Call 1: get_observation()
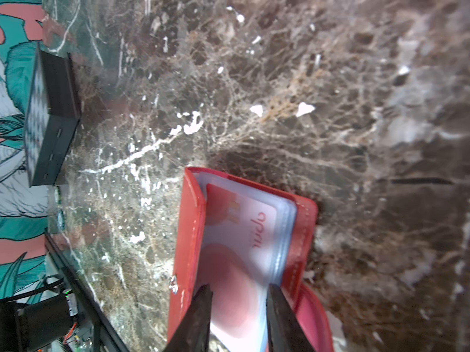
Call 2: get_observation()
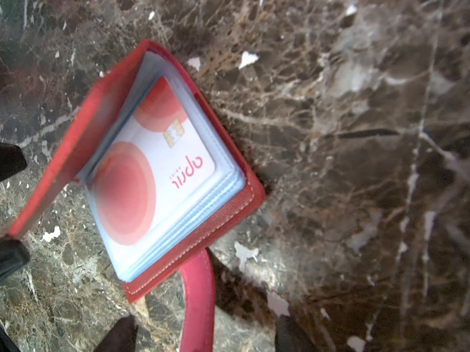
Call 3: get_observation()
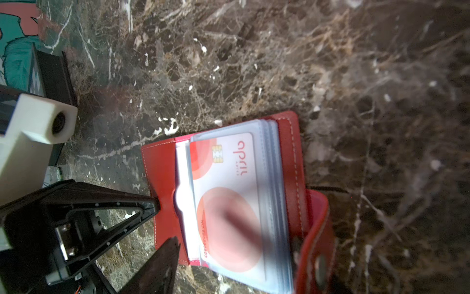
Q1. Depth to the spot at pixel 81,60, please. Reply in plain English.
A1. Depth: 27.2 centimeters.

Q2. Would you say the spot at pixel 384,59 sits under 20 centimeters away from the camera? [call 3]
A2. Yep

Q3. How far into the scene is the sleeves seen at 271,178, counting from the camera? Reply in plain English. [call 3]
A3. Close to 8.6 centimeters.

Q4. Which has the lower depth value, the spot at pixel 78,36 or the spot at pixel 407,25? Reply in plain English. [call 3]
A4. The spot at pixel 407,25 is nearer.

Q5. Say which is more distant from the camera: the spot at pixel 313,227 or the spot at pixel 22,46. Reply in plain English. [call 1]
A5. That's the spot at pixel 22,46.

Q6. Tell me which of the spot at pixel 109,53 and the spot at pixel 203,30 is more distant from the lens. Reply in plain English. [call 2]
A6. That's the spot at pixel 109,53.

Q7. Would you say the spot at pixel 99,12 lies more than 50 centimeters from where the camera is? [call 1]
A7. Nope

